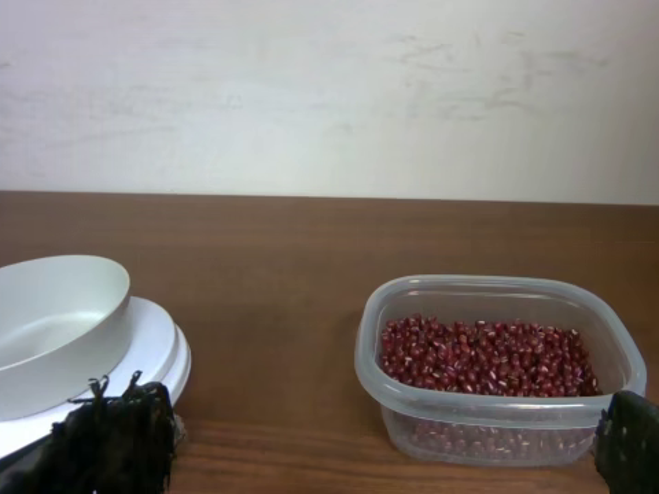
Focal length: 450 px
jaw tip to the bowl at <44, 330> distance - 33 cm.
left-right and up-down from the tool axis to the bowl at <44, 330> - 25 cm to the left, then 11 cm down.
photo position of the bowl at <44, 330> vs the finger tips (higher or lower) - Higher.
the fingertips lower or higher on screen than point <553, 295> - Lower.
